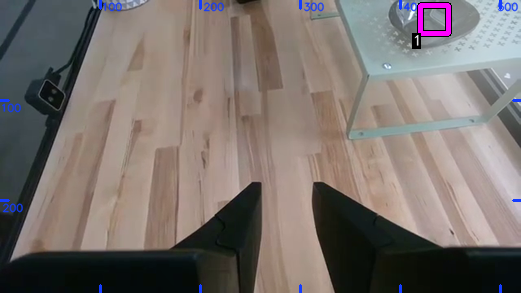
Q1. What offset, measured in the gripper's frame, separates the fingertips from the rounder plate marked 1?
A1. right: 17.4 centimeters, up: 8.5 centimeters and forward: 22.4 centimeters

